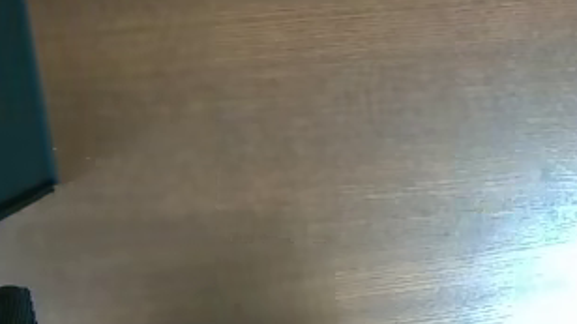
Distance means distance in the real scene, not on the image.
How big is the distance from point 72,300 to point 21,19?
0.554 feet

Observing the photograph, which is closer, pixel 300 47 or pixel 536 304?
pixel 300 47

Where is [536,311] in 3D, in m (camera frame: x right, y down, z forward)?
(0.153, 0.092, 0.373)

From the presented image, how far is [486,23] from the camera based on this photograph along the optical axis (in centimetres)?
33.8

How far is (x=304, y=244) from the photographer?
1.217 ft

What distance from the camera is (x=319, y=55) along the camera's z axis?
347 millimetres

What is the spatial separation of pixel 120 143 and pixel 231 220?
0.258 feet

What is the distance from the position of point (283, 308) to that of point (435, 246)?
9.9cm

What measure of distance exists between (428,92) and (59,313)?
25.8cm

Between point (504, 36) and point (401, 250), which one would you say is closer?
point (504, 36)

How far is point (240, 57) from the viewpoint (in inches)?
13.74

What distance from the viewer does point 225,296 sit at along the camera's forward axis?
381 mm

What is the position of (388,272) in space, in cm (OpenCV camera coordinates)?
(6.1, 6.6, 37.2)

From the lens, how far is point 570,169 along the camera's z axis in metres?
0.353

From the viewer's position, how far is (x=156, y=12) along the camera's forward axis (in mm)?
346

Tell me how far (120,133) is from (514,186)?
0.234 metres

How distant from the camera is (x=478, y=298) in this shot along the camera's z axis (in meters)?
0.373

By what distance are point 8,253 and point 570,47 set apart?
1.162ft

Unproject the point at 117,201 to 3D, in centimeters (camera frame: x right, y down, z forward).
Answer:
(-10.0, 2.2, 37.1)

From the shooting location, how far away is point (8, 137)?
0.320 metres

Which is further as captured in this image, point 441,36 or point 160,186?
point 160,186
